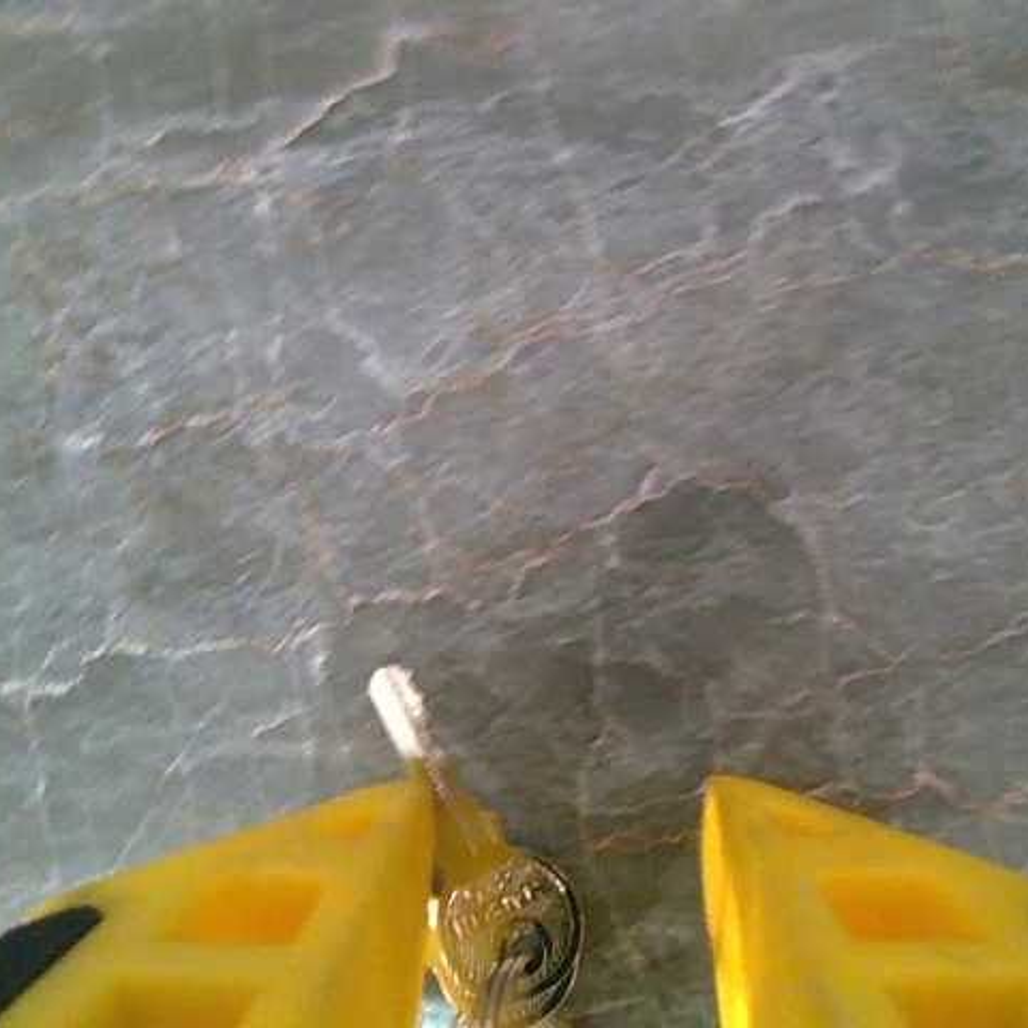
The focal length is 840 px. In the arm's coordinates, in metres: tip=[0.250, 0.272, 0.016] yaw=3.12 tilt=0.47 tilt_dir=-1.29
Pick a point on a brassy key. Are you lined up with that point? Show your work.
Brassy key: at (506, 943)
Spot straight below the gripper: (573, 815)
Offset right in the picture ≈ -0.007 m
Offset up in the picture ≈ -0.014 m
Picture right, in the arm's axes = (cos(yaw), sin(yaw)) = (cos(3.12), sin(3.12)) = (-1.000, 0.022)
Picture up, in the arm's axes = (-sin(yaw), cos(yaw)) = (-0.022, -1.000)
Move = offset right × picture right + offset up × picture up = -0.007 × (-1.000, 0.022) + (-0.014) × (-0.022, -1.000) = (0.007, 0.014) m
New position = tip + move = (0.250, 0.272) + (0.007, 0.014) = (0.257, 0.286) m
Length of the move = √(0.007² + 0.014²) = 0.016 m
Lined up (within 0.02 m)? 0.016 < 0.02, so yes
